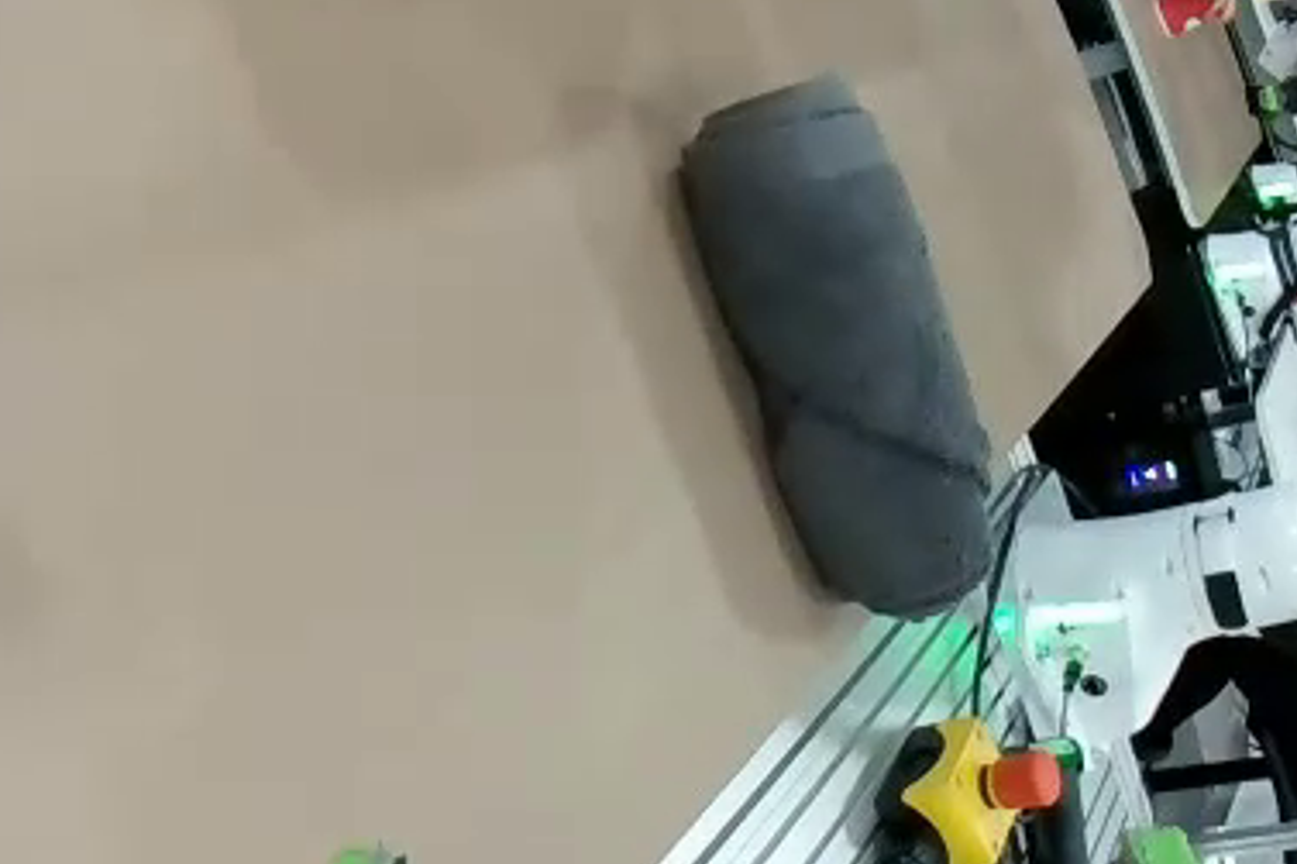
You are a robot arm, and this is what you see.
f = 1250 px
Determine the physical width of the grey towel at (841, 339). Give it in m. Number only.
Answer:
0.08
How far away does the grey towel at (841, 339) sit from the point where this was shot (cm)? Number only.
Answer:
44
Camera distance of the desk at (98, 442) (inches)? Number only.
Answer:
10
